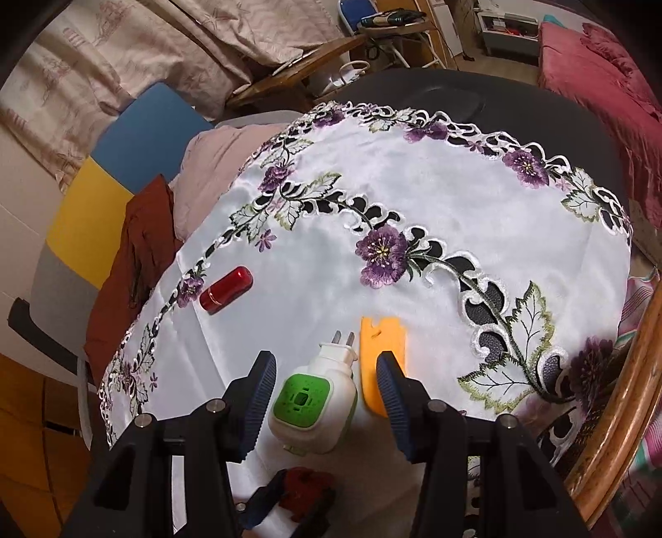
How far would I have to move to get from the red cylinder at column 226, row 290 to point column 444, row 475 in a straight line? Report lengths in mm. 269 millimetres.
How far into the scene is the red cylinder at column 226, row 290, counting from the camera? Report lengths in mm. 271 millimetres.
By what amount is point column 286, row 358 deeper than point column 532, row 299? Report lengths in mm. 78 millimetres.
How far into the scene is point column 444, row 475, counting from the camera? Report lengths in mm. 47 millimetres.
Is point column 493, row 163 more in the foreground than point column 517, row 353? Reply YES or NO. NO.
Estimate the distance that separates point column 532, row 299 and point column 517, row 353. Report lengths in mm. 41 millimetres.
